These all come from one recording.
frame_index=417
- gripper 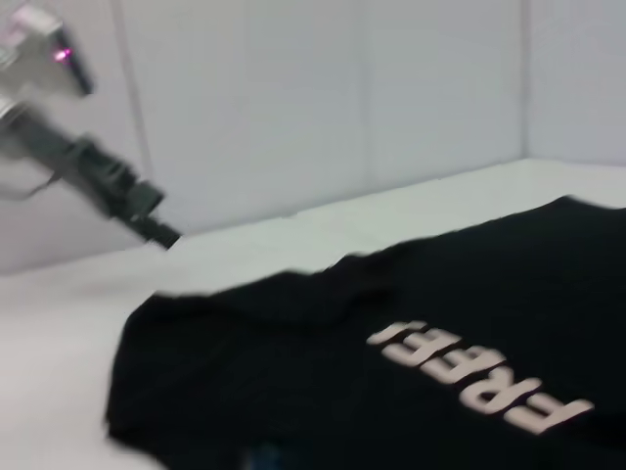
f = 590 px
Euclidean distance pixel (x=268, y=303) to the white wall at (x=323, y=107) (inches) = 19.2
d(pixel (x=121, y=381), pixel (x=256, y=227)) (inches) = 18.1
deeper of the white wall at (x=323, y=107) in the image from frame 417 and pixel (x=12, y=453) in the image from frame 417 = white wall at (x=323, y=107) in the image from frame 417
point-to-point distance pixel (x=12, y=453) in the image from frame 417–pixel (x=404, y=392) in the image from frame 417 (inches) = 10.0
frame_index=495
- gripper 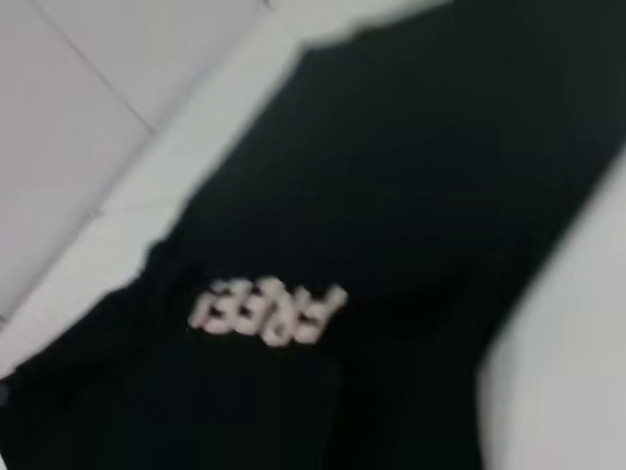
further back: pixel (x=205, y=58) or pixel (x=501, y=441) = pixel (x=205, y=58)
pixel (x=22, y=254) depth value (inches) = 34.6
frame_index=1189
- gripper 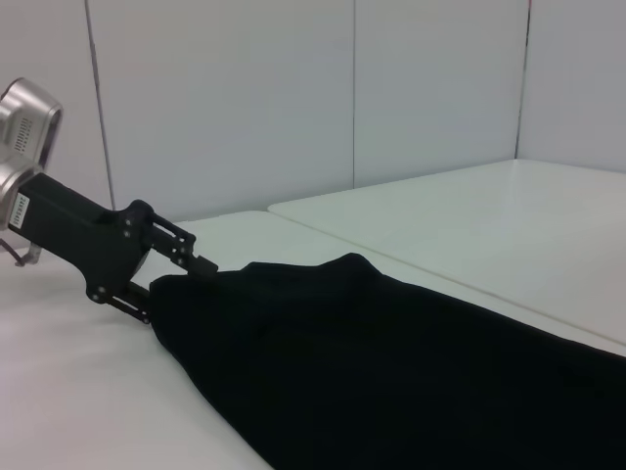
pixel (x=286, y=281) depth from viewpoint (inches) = 21.9
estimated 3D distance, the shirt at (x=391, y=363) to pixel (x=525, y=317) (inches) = 5.6
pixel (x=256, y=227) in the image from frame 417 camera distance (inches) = 34.6
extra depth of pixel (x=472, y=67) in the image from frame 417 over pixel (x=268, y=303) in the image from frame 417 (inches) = 22.0
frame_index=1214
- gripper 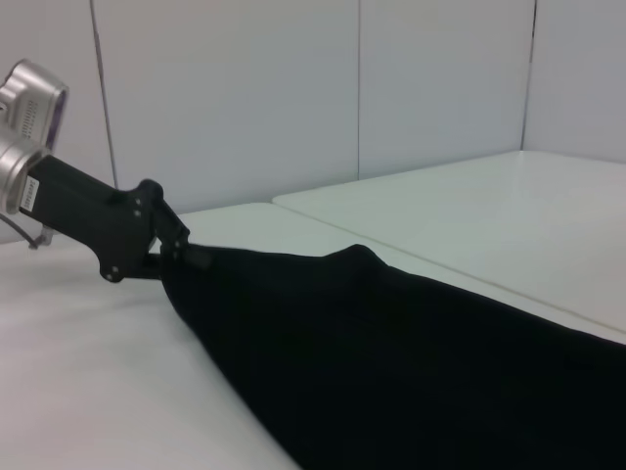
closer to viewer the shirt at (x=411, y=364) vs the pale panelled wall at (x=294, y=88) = shirt
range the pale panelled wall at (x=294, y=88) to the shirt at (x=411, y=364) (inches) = 22.3
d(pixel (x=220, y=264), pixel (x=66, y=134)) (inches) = 12.3
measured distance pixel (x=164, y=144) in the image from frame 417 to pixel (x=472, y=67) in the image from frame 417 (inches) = 23.9
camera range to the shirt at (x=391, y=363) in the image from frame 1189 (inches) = 16.3
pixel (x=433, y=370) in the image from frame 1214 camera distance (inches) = 15.3
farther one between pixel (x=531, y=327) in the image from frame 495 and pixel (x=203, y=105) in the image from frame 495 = pixel (x=203, y=105) in the image from frame 495
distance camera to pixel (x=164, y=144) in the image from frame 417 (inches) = 32.8
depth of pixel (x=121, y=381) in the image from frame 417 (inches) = 17.3
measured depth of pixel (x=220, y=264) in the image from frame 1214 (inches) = 21.2
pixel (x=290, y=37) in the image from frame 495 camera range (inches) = 45.0
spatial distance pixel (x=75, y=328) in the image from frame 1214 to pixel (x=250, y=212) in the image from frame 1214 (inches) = 14.0
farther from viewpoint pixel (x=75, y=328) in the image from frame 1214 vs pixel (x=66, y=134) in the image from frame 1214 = pixel (x=66, y=134) in the image from frame 1214
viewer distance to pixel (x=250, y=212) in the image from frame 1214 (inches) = 31.5
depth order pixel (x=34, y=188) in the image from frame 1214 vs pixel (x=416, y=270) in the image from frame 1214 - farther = pixel (x=416, y=270) in the image from frame 1214
